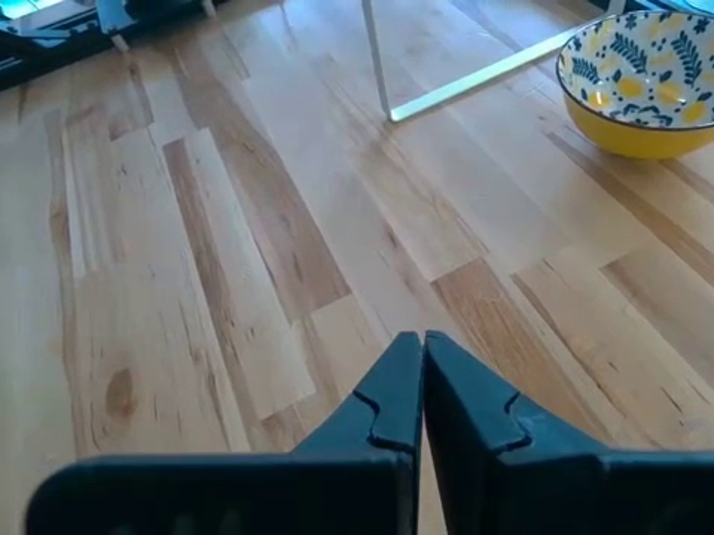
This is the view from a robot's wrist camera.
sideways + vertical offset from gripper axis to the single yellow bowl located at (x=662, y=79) 7.4 inches right / 2.5 inches up
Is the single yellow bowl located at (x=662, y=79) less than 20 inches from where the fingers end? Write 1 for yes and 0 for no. 1
